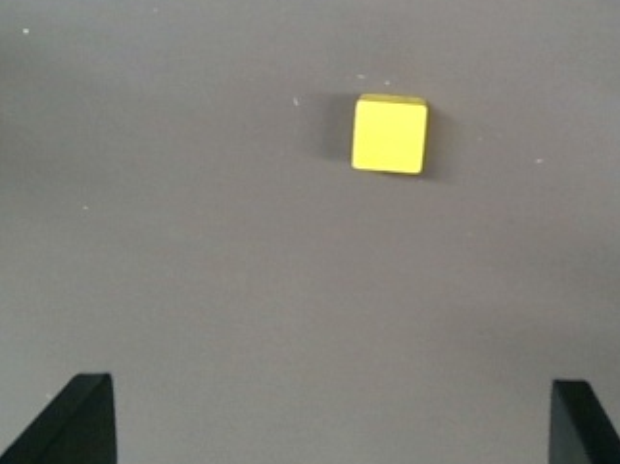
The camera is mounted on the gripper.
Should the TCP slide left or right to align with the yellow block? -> right
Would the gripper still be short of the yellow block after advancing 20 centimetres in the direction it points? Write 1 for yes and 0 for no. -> 1
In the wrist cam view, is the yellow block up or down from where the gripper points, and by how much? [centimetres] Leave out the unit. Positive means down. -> -2.0
